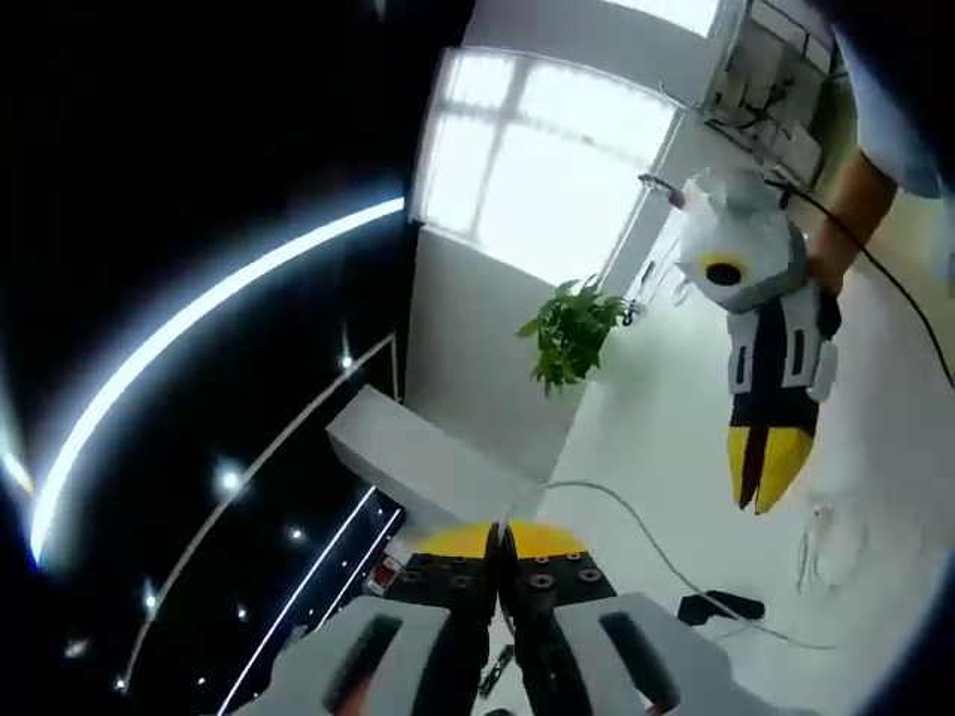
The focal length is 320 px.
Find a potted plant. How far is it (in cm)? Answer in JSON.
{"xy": [572, 324], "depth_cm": 86.9}
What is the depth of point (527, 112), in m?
1.646
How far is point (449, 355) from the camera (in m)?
3.508
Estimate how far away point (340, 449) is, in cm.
289.2
